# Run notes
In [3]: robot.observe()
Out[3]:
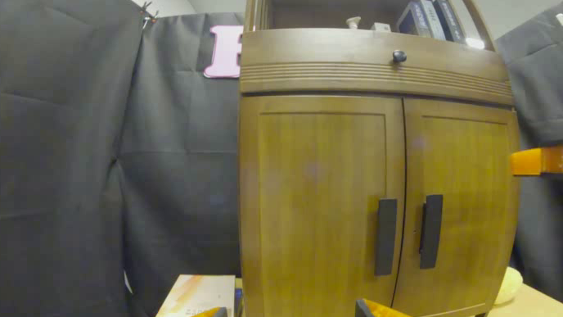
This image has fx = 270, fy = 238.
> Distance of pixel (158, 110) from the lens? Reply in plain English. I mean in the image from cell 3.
From where the picture was taken, pixel (158, 110) is about 76.0 centimeters away.
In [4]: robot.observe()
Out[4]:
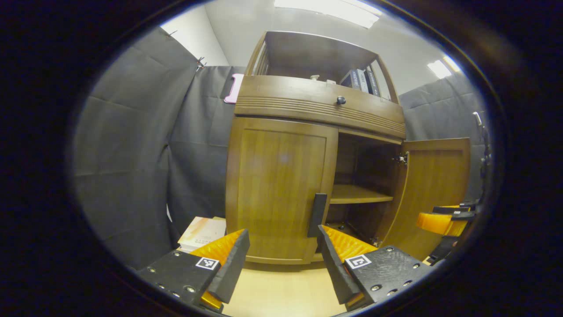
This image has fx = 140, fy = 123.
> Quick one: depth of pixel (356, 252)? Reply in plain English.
Measured from the camera, pixel (356, 252) is 7.3 centimeters away.
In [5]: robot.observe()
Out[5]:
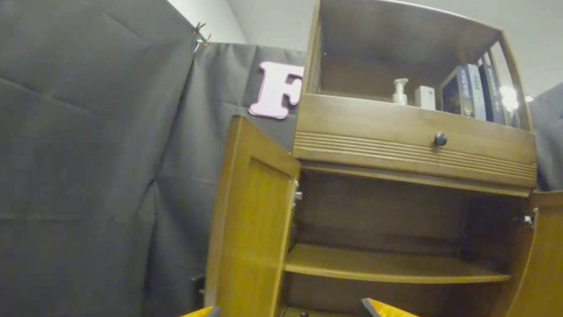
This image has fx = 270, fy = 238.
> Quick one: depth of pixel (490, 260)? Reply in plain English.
The image puts pixel (490, 260) at a depth of 49.7 centimeters.
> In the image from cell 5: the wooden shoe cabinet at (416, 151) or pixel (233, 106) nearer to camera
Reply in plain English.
Looking at the wooden shoe cabinet at (416, 151) and pixel (233, 106), what sits nearer the lens is the wooden shoe cabinet at (416, 151).
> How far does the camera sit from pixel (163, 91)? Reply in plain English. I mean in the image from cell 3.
From the lens, pixel (163, 91) is about 77.3 centimeters away.
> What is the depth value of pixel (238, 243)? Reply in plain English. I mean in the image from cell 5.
The camera depth at pixel (238, 243) is 26.8 centimeters.
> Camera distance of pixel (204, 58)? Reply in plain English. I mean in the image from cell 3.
Pixel (204, 58) is at a depth of 79.8 centimeters.
